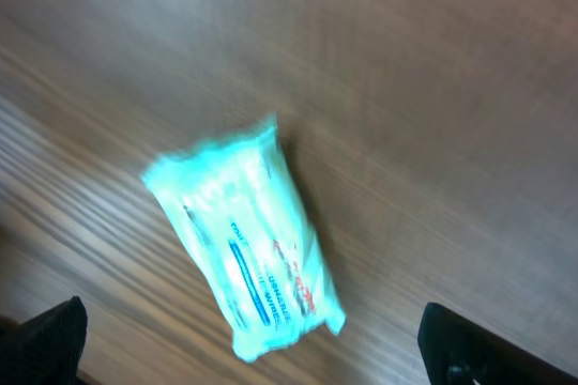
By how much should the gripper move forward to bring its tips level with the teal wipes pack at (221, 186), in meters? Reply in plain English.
Only counting the approach direction, the teal wipes pack is forward of the fingertip plane by 0.093 m.
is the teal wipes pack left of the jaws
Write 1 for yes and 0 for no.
1
